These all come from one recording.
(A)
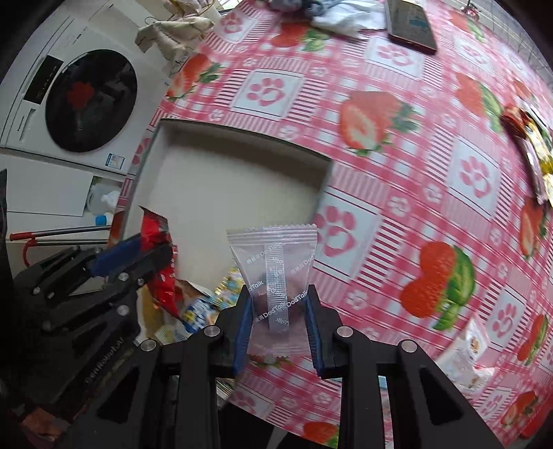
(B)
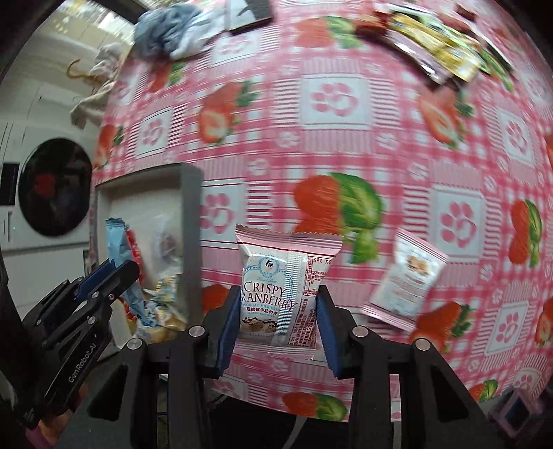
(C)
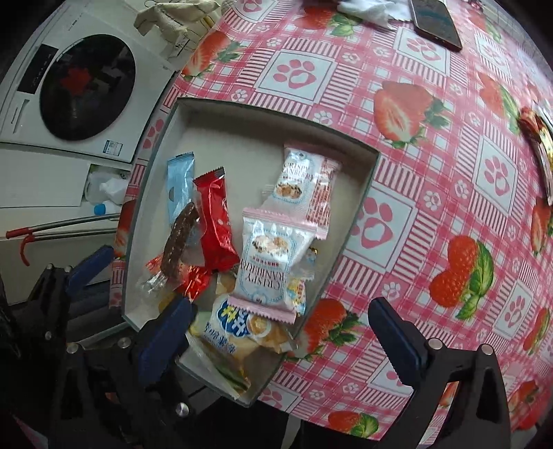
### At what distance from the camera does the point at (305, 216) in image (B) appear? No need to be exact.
0.20 meters

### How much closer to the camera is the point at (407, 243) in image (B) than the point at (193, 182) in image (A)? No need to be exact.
0.04 meters

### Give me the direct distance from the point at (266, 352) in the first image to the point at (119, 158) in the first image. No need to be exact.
1.14 meters

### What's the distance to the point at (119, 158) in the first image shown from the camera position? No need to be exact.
0.80 meters

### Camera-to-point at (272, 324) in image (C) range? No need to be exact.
0.20 meters

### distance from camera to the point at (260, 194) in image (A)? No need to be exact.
0.19 meters

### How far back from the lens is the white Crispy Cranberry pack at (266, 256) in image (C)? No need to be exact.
0.18 meters

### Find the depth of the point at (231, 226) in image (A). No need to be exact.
0.19 meters

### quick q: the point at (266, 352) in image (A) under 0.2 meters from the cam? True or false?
true

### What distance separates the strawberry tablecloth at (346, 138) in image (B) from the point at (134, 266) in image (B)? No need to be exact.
0.22 meters

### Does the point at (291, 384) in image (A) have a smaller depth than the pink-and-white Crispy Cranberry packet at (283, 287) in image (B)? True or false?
false

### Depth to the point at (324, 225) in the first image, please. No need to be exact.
0.18 meters

